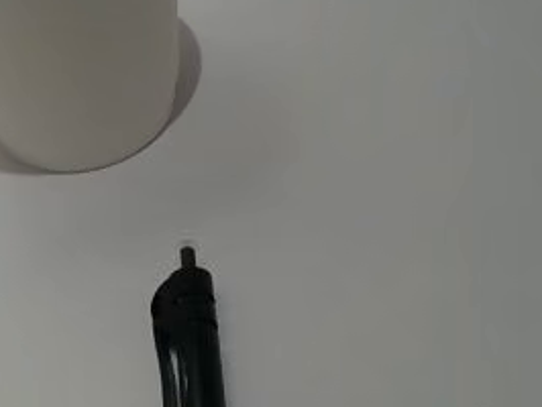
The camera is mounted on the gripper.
Query: Is point (426, 267) more in the foreground than point (453, 76)?
Result: yes
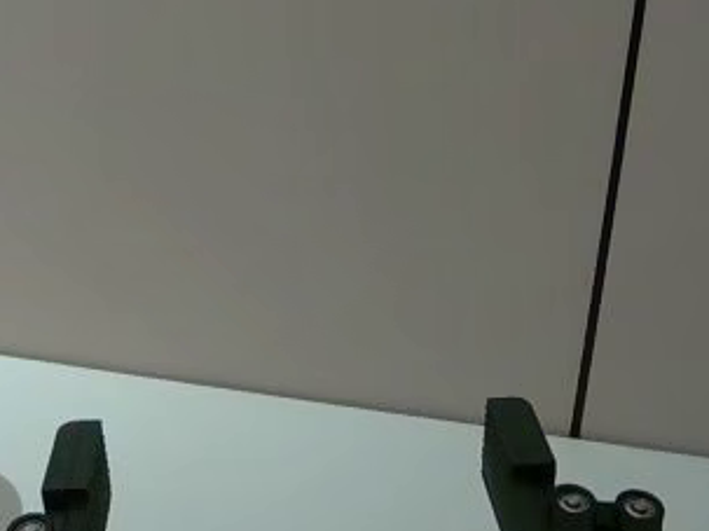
Query: Is point (183, 314) more in the foreground than point (405, 122)?
Result: no
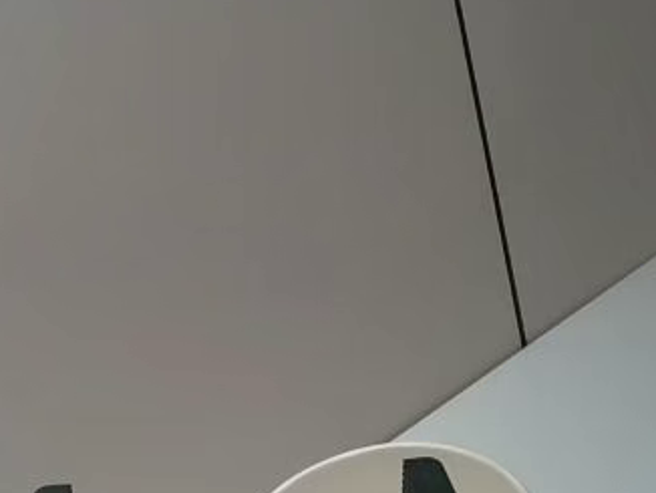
Query: Is point (73, 302) more in the foreground than point (355, 83)?
Result: yes
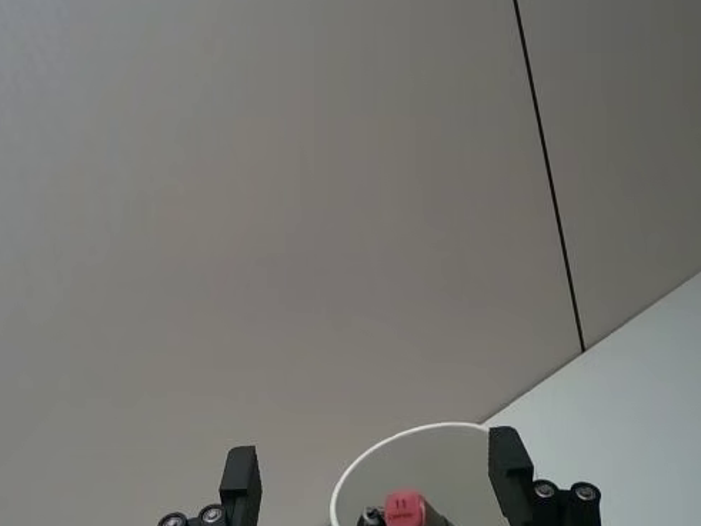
Query: Is point (600, 393) more in the foreground than point (190, 398)?
Result: no
